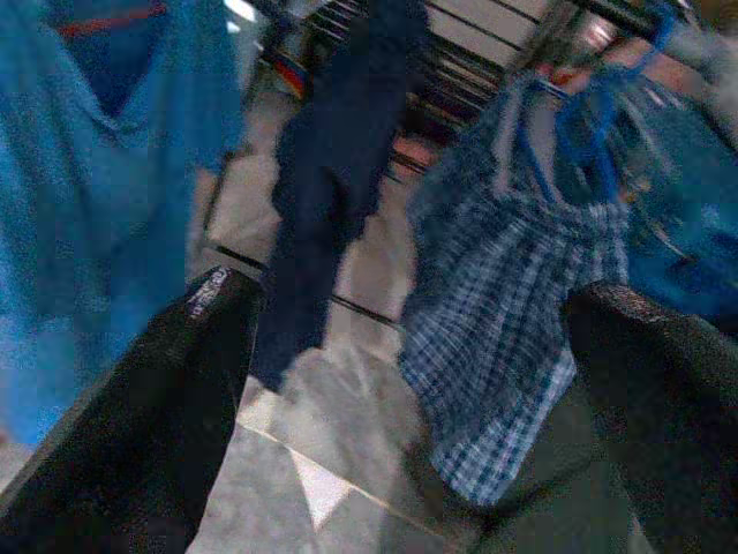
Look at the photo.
From where this photo was taken, how far away is the spot at (183, 139)? No need to be exact.
51 cm
What distance is the spot at (629, 306) from the camera at? No need to be exact.
8 cm
Need the farther of the spot at (264, 394) and the spot at (672, 349) from the camera.
the spot at (264, 394)
What distance separates the spot at (648, 316) from the camera? No need to be exact.
8 cm
